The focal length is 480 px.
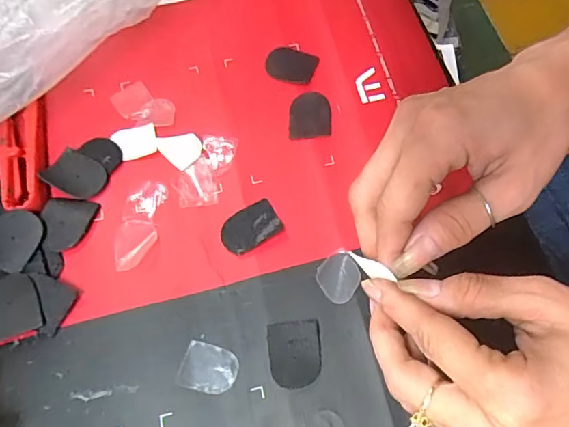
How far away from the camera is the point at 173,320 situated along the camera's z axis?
27.6 cm

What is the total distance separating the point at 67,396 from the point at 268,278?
116 mm

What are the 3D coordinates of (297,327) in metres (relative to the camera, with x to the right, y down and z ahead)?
(0.008, 0.062, 0.264)

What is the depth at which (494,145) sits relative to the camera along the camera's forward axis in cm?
18.7

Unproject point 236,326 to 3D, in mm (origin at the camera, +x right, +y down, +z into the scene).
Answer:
(-24, 62, 271)

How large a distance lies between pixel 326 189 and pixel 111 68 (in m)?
0.17

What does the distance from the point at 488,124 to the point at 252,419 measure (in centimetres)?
18.4

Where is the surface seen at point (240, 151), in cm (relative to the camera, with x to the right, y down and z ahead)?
(-2.5, -3.9, 31.3)

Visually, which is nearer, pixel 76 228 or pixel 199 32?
pixel 76 228

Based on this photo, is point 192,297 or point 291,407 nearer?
point 291,407

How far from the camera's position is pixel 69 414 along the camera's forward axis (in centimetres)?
26.2

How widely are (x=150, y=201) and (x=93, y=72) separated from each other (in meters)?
0.11

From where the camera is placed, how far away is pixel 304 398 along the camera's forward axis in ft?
0.82

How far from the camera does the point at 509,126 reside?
0.19 m

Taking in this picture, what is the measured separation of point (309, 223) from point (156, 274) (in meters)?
0.09

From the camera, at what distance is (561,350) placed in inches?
6.46

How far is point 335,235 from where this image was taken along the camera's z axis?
0.924 feet

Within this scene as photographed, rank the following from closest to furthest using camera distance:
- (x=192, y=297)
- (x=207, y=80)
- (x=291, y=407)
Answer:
(x=291, y=407) → (x=192, y=297) → (x=207, y=80)

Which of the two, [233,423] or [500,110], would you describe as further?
[233,423]

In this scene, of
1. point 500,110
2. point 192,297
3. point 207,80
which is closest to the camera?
point 500,110

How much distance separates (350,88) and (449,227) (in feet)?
0.50

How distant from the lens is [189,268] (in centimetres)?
28.7

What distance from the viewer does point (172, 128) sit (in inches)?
12.71
